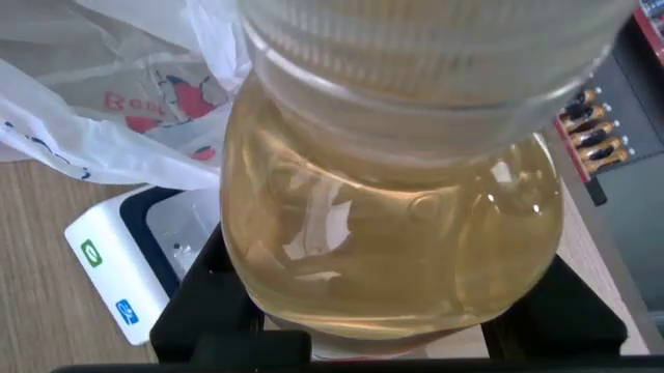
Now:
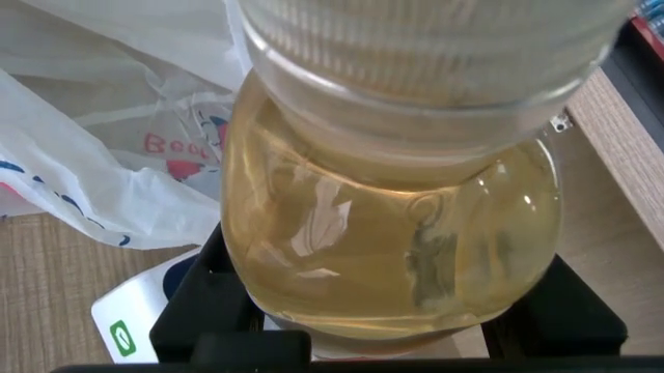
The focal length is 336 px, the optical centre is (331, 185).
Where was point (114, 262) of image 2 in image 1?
[82, 199]
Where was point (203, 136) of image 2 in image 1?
[161, 94]
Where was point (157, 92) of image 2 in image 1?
[114, 53]
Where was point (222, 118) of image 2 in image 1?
[179, 77]
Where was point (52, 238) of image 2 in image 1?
[27, 179]
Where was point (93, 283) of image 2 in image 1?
[65, 215]
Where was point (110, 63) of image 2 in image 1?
[67, 25]
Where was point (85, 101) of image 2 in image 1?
[46, 61]
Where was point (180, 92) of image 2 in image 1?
[136, 53]
